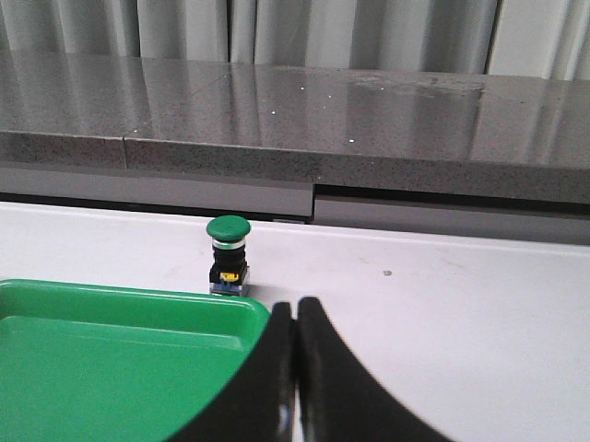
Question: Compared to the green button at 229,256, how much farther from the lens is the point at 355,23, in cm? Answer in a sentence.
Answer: The difference in camera distance, the point at 355,23 minus the green button at 229,256, is 55.8 centimeters.

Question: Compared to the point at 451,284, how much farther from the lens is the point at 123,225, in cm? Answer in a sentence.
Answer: The difference in camera distance, the point at 123,225 minus the point at 451,284, is 8.9 centimeters.

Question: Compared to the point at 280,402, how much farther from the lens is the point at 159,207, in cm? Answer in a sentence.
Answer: The difference in camera distance, the point at 159,207 minus the point at 280,402, is 51.3 centimeters.

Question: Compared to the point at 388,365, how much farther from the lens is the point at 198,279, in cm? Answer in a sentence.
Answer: The difference in camera distance, the point at 198,279 minus the point at 388,365, is 9.6 centimeters.

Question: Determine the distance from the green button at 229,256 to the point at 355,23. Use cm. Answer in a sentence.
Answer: In the real scene, the green button at 229,256 and the point at 355,23 are separated by 72.7 centimeters, point to point.

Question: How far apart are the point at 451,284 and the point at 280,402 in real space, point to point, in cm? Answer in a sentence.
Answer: The distance separating the point at 451,284 and the point at 280,402 is roughly 42.1 centimeters.

